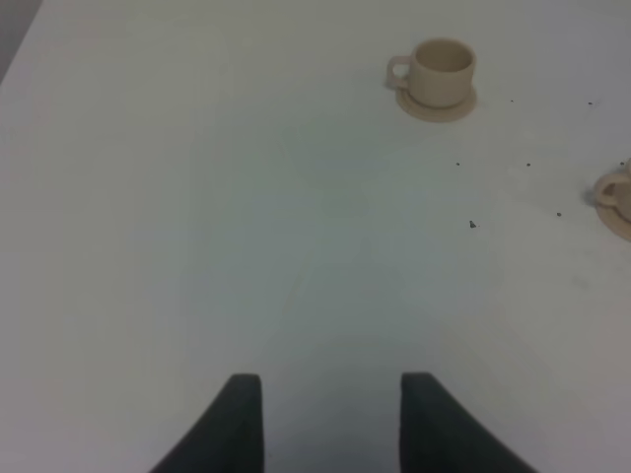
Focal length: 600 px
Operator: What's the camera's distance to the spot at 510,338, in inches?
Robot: Around 15.7 in
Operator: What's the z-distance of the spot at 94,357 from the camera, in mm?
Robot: Around 392 mm
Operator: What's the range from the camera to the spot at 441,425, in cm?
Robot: Around 9.9 cm
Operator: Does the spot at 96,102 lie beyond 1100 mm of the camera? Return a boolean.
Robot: False
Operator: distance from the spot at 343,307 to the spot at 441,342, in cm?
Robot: Around 6.9 cm
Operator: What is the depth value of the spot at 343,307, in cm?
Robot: Around 41.4 cm
